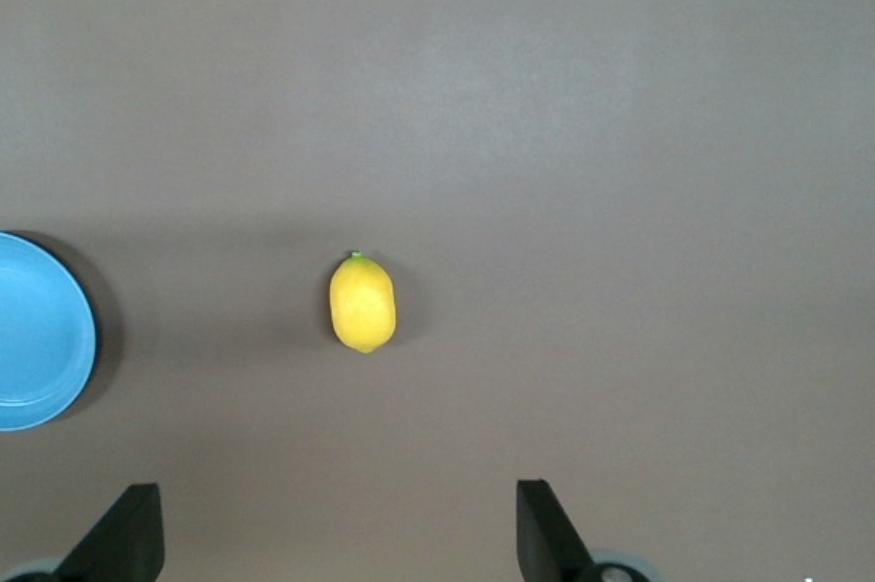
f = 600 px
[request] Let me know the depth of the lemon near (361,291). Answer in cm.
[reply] 53.0 centimetres.
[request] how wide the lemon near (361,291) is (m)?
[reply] 0.055 metres.
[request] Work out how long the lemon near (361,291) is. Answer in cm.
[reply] 8.9 centimetres.
